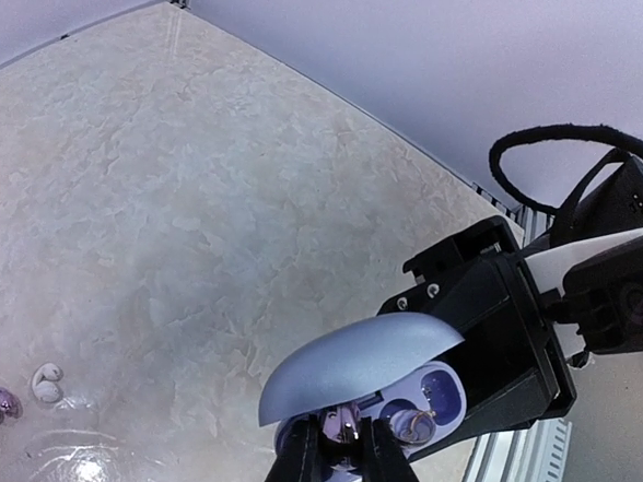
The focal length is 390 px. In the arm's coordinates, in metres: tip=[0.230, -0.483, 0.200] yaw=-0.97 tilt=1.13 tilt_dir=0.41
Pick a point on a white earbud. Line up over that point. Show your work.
White earbud: at (45, 389)
Spot straight below the gripper: (339, 434)
Error right in the picture ≈ -0.147 m
Error up in the picture ≈ 0.027 m
Picture right, in the arm's axes = (cos(yaw), sin(yaw)) = (cos(-0.97), sin(-0.97)) = (0.565, -0.825)
Picture up, in the arm's axes = (-sin(yaw), cos(yaw)) = (0.825, 0.565)
Move = error right × picture right + error up × picture up = -0.147 × (0.565, -0.825) + 0.027 × (0.825, 0.565) = (-0.061, 0.137) m
New position = tip + move = (0.230, -0.483) + (-0.061, 0.137) = (0.169, -0.346) m
Length of the move = √((-0.061)² + 0.137²) = 0.150 m
Lined up already (within 0.02 m)? 0.150 ≥ 0.02, so no
